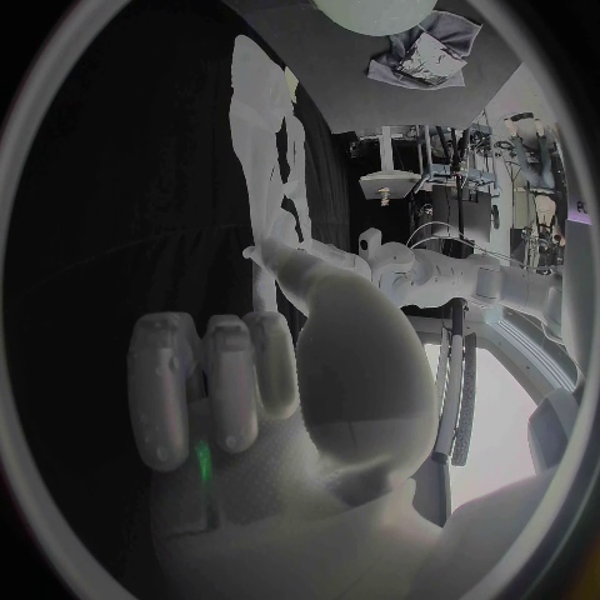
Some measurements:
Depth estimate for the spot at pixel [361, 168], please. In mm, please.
The depth is 2243 millimeters.

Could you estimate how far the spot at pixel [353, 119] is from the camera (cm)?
48.0 centimeters.

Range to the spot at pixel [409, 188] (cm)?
139.2 centimeters from the camera.

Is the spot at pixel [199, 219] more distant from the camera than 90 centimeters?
Nope.

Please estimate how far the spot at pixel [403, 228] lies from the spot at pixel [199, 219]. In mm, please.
Straight line: 2566 millimeters.

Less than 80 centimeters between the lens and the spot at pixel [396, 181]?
Nope.

